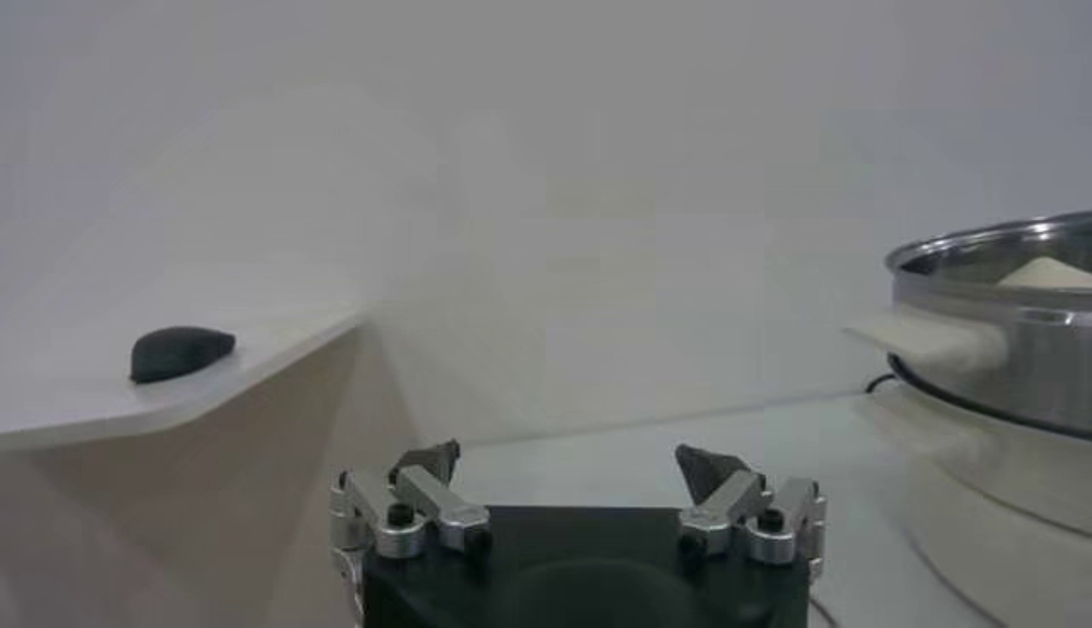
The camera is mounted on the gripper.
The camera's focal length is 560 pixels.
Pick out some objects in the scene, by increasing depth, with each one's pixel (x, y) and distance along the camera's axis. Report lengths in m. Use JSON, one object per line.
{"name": "white corner shelf", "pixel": [86, 396], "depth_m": 0.504}
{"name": "black computer mouse", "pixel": [173, 352], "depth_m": 0.523}

